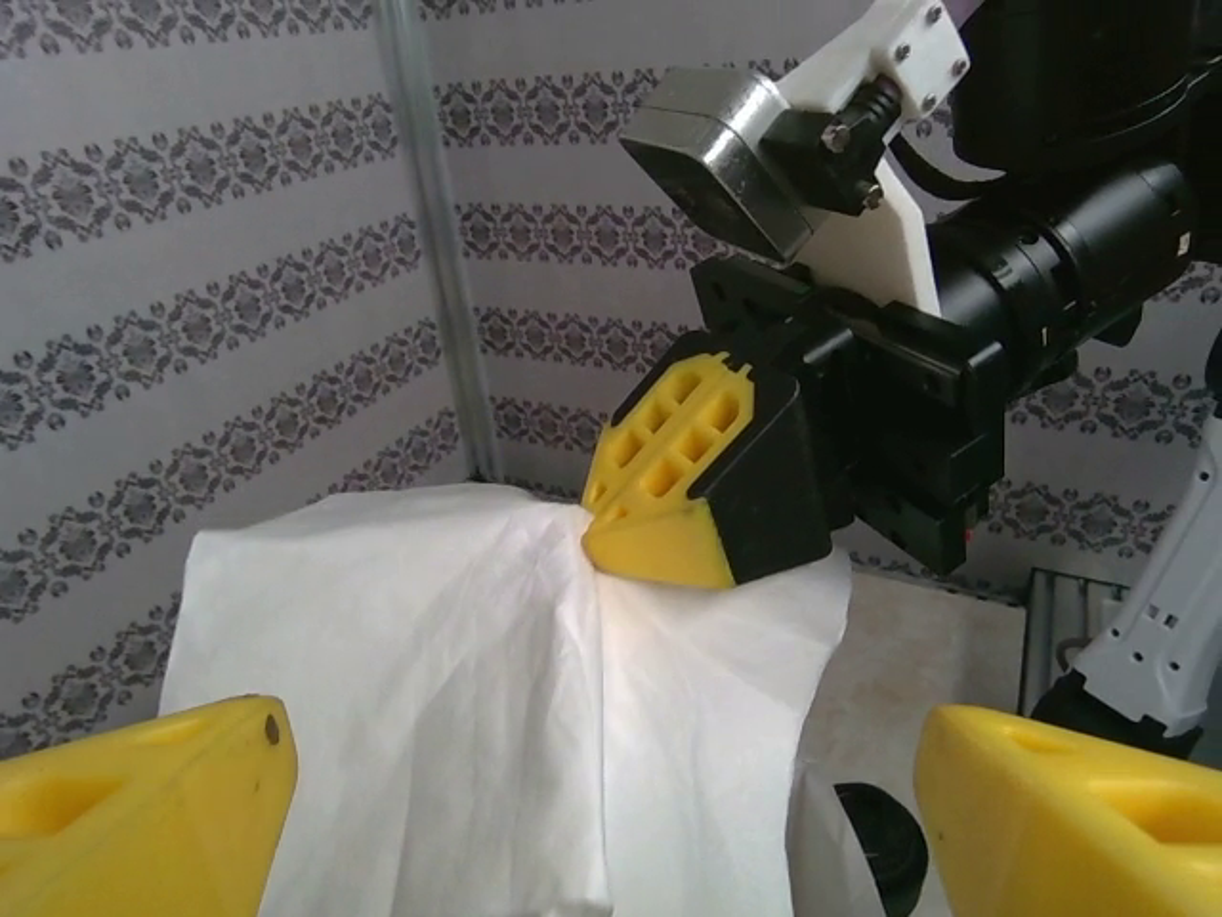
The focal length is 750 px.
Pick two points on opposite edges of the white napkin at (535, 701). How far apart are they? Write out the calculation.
Real span ≈ 16.4 cm
Edges: (163, 701), (810, 701)
Span in pixels = 810 - 163 = 647 px
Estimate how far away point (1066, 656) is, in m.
0.70
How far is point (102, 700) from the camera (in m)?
0.69
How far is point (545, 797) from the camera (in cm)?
14.5
